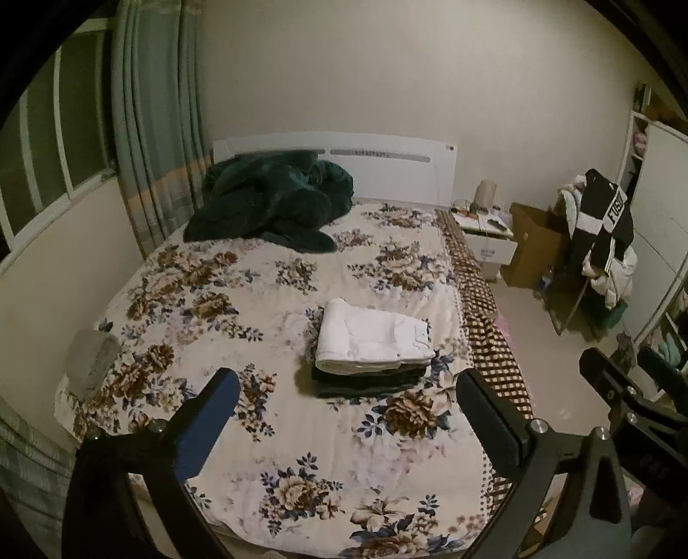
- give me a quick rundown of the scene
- A bedroom with a bed under a floral cover, with a bunched-up dark green blanket near the headboard and a stack of folded clothes on top. To the right are a small white nightstand, a brown box and a chair piled with clothes, and a curtained window is on the left. Black robot arms or grippers reach in from the bottom and right edges.
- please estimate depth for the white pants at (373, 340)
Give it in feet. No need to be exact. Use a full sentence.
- The depth of the white pants at (373, 340) is 2 ft.
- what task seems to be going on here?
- Probably folding and stacking laundry
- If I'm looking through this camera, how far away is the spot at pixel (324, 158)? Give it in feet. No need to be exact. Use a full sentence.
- The range from the camera to the spot at pixel (324, 158) is 6 ft.
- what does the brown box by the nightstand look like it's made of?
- It looks like cardboard.
